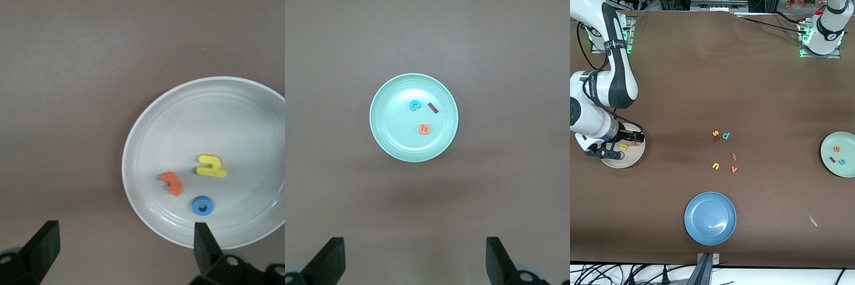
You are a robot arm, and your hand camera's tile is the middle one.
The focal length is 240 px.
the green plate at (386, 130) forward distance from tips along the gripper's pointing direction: 0.397 m
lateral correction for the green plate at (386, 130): Left
